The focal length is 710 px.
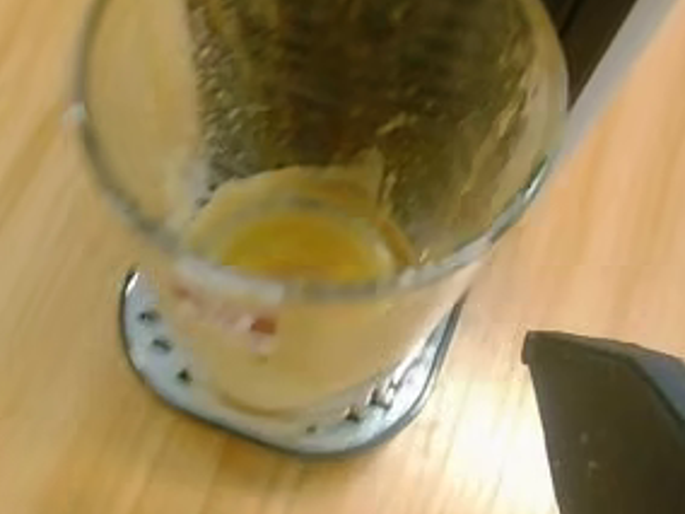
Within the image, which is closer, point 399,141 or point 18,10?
point 399,141

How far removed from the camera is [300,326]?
0.354 ft

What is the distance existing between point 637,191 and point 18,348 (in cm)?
19.7

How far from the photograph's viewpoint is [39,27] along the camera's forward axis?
0.254 m

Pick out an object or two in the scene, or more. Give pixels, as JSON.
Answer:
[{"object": "little tan-brown coffee", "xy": [295, 247]}, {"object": "small drip tray", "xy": [283, 418]}, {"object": "tumbler", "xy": [319, 141]}]

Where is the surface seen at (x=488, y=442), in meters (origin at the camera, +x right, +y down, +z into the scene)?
(0.042, 0.052, 0.204)

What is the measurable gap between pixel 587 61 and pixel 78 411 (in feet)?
0.482

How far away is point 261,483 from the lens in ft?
0.622

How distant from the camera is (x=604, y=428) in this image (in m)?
0.099

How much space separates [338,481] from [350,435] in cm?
2.8

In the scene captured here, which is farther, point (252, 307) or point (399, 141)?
point (399, 141)

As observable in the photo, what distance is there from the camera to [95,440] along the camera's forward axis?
0.621 feet

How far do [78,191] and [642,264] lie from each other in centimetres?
17.5

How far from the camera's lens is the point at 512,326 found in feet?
0.729

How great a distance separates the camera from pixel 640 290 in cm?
23.3

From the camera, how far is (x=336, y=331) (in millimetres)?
111

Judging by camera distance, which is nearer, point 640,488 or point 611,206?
point 640,488

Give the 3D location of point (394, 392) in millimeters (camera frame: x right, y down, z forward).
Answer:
(13, 33, 179)
